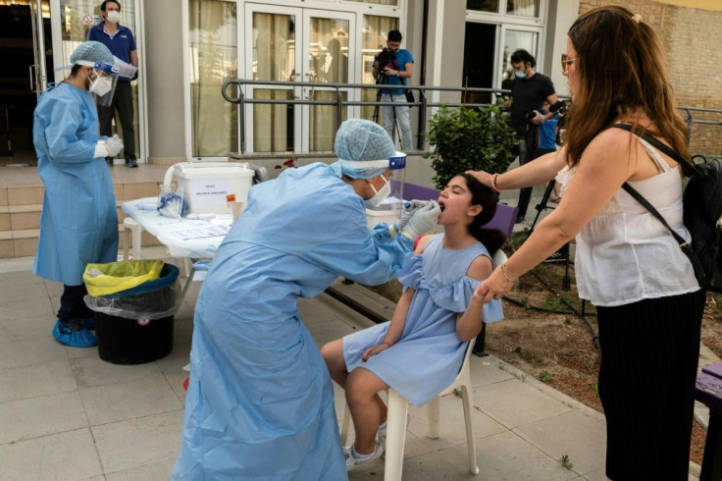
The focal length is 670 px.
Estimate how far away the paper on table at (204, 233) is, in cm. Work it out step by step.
Endpoints: (172, 234), (230, 228)
Real span ≈ 30.3 cm
Apparent span = √((230 − 172)² + (234 − 228)²) = 58 px
Depth = focal length × real span ÷ apparent span = 670 × 30.3 ÷ 58 = 350.0 cm
